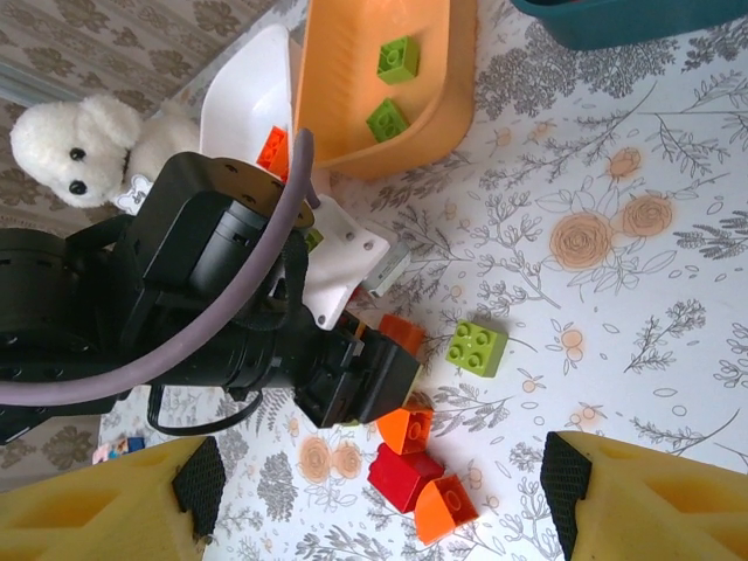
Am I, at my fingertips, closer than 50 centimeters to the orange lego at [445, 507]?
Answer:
Yes
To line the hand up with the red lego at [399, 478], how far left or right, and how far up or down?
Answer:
Adjust 1.5 centimeters to the right and 18.9 centimeters down.
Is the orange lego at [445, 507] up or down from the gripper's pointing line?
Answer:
For pointing at the orange lego at [445, 507], the required vertical shift in the gripper frame is down.
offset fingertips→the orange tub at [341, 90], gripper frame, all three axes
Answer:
3.4 centimeters to the left, 5.1 centimeters up and 43.3 centimeters forward, relative to the hand.
